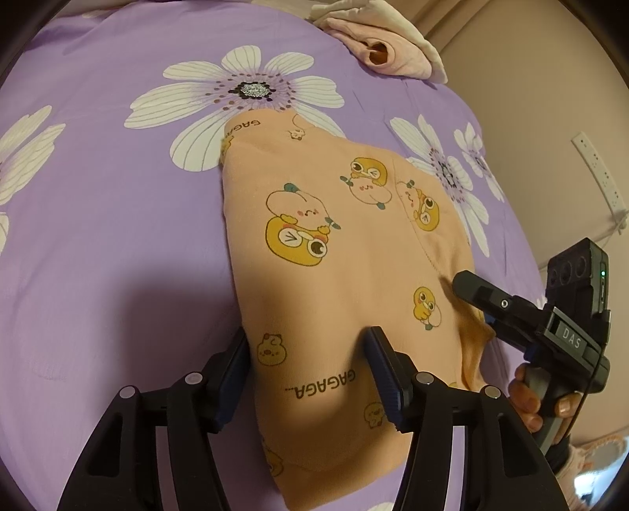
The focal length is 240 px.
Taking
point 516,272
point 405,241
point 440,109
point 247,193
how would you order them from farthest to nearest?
point 440,109
point 516,272
point 405,241
point 247,193

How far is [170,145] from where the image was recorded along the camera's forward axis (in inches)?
5.46

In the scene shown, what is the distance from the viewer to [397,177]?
18.4cm

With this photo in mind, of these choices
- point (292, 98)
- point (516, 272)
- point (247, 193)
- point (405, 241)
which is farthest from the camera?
point (516, 272)

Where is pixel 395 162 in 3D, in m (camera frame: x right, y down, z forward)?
(0.072, -0.095, 0.190)

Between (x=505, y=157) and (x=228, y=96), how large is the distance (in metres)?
1.12

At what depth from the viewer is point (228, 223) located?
0.12 m

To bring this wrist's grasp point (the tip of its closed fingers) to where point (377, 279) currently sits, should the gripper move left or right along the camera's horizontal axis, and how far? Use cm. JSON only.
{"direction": "right", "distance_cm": 3.5}

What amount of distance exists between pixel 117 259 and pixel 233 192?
75mm

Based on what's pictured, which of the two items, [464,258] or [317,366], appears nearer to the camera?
[317,366]

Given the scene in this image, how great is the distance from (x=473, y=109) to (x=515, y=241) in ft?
2.98

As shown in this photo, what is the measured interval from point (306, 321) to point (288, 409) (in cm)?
3.9

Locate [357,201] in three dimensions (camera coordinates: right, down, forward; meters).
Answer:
(0.030, -0.047, 0.157)

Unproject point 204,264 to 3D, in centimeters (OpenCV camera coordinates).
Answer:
(-5.7, -0.3, 11.8)

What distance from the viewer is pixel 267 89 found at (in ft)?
0.69

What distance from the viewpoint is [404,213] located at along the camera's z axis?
6.98 inches

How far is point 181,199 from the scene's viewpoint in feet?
0.42

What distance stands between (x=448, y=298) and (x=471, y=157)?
1.771 ft

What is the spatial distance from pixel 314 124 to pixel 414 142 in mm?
161

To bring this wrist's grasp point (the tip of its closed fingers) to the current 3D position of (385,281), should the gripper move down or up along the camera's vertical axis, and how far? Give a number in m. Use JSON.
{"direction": "up", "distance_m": 0.029}

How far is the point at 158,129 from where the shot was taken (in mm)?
139

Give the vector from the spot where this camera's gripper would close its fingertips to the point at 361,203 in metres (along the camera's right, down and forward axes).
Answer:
(0.033, -0.080, 0.028)

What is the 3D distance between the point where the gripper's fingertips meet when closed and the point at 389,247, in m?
0.07

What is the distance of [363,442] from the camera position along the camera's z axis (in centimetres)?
9.1

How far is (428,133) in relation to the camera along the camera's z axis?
1.070 feet

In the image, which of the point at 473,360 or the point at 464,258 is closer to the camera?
the point at 473,360

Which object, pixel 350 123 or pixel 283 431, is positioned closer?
pixel 283 431
